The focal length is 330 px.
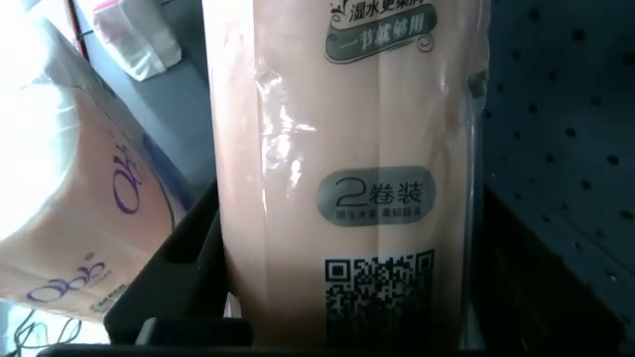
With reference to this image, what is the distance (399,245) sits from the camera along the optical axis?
2.92 inches

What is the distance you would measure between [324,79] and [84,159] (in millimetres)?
106

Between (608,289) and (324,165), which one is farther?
(608,289)

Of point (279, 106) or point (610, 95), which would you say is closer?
point (279, 106)

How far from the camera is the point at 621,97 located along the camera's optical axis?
17.0cm

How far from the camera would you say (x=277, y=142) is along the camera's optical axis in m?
0.072

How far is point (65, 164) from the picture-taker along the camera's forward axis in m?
0.116

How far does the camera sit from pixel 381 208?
0.239 feet

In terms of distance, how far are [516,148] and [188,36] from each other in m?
0.473

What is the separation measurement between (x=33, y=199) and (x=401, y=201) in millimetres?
116

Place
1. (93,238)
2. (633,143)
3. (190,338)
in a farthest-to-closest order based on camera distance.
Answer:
(633,143) → (93,238) → (190,338)

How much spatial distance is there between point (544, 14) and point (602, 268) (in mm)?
168

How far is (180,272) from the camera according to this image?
7.7 cm

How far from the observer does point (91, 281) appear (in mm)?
136

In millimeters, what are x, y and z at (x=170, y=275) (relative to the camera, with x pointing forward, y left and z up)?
(76, 34, -23)

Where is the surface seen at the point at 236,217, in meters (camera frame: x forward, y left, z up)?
(0.079, 0.019, -0.010)

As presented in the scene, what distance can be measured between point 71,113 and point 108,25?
340 millimetres

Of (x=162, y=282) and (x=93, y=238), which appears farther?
(x=93, y=238)

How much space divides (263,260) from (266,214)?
12 mm

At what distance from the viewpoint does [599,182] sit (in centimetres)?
19.5

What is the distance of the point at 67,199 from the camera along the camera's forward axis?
0.373 ft

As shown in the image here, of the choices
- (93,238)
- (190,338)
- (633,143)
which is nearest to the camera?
(190,338)

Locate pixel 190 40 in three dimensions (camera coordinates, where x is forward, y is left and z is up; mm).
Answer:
(492, 189, 211)
